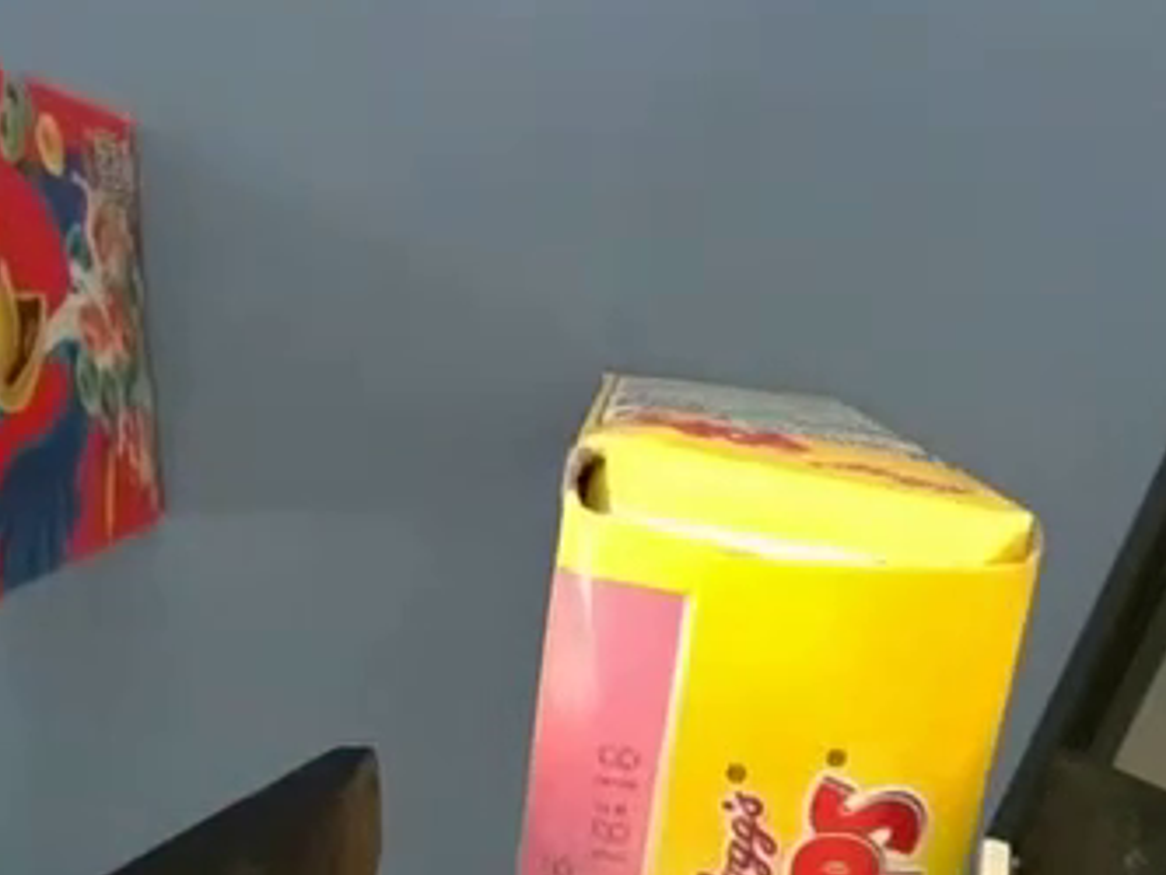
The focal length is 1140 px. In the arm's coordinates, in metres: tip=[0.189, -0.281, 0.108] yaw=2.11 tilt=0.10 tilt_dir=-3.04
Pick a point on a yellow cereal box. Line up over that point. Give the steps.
Yellow cereal box: pixel (796, 568)
Where the gripper would land: (705, 797)
Error right in the picture: about 0.005 m
Error up in the picture: about 0.025 m
Picture right, in the arm's axes = (cos(yaw), sin(yaw)) = (cos(2.11), sin(2.11)) = (-0.513, 0.858)
Picture up, in the arm's axes = (-sin(yaw), cos(yaw)) = (-0.858, -0.513)
Move = error right * picture right + error up * picture up = 0.005 * (-0.513, 0.858) + 0.025 * (-0.858, -0.513) = (-0.024, -0.009) m
Target = tip + move = (0.189, -0.281) + (-0.024, -0.009) = (0.165, -0.290) m
Distance to move = sqrt((-0.024)^2 + (-0.009)^2) = 0.026 m
Lined up before moving (within 0.02 m)? 0.026 >= 0.02, so no
